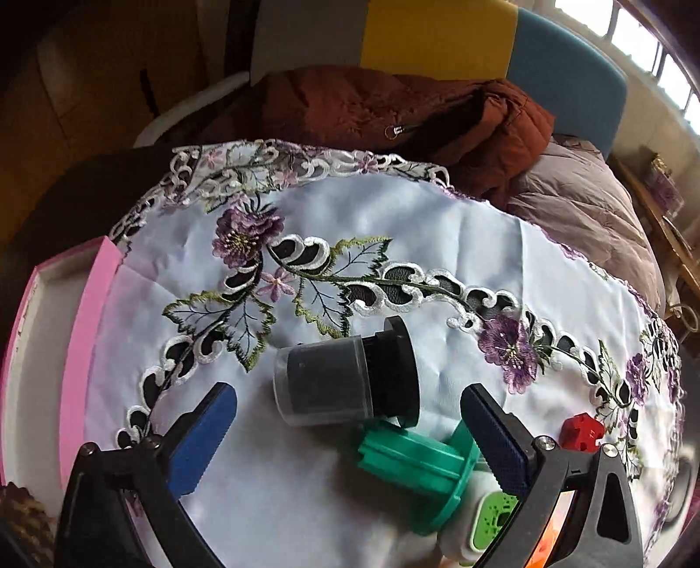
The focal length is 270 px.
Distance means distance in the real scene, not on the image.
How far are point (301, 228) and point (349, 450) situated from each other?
164 mm

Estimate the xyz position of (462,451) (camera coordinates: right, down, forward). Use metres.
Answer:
(0.058, 0.074, 0.114)

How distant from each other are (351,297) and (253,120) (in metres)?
0.535

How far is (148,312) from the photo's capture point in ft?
0.547

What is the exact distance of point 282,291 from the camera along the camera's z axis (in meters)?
0.180

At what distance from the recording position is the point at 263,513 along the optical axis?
0.114 meters

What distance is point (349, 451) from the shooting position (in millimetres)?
137

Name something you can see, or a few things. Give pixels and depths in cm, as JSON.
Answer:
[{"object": "brown jacket", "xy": [394, 109], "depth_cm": 38.0}, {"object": "white embroidered cloth", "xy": [394, 219], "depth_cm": 21.8}]

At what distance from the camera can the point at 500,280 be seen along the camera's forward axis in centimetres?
19.4

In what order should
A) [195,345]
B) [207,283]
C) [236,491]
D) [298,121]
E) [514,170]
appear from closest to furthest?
1. [236,491]
2. [195,345]
3. [207,283]
4. [514,170]
5. [298,121]

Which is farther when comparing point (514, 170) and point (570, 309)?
point (514, 170)

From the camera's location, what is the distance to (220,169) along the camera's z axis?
9.21 inches

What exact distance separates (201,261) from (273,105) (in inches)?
17.29

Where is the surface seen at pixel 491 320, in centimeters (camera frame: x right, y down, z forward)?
(10.6, 1.1, 18.0)

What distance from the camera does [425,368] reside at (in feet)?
0.534

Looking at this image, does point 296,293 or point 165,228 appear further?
point 165,228

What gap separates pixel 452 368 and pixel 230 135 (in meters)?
0.641

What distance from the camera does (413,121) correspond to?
369 mm
